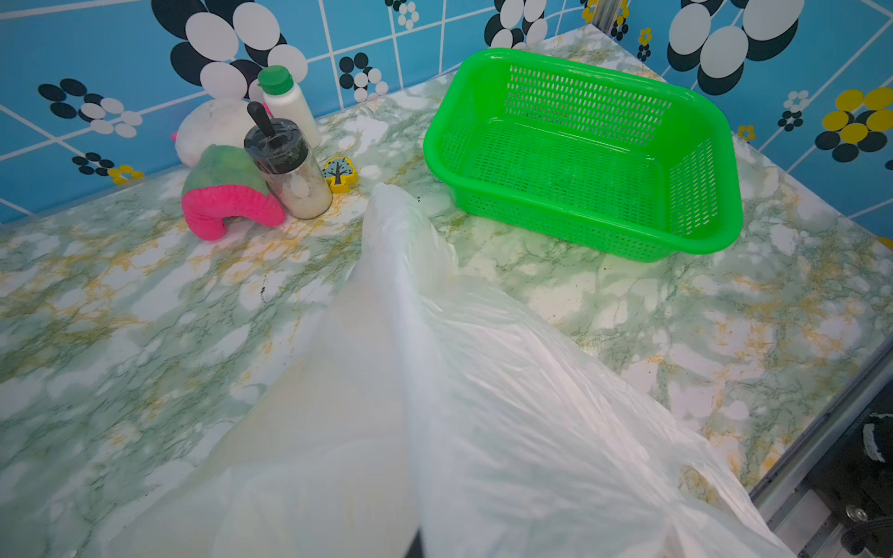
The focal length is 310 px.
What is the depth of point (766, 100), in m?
0.55
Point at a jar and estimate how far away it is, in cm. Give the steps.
Pixel: (280, 154)
Edge pixels: (267, 182), (312, 155)
Span in the image = sqrt((312 - 267)^2 + (182 - 155)^2) = 52 px
Actual span: about 6.1 cm
Depth = focal length * actual span / span in the image = 310 * 6.1 / 52 = 36.4 cm
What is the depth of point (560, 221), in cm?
39.0
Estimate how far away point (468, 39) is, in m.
0.62
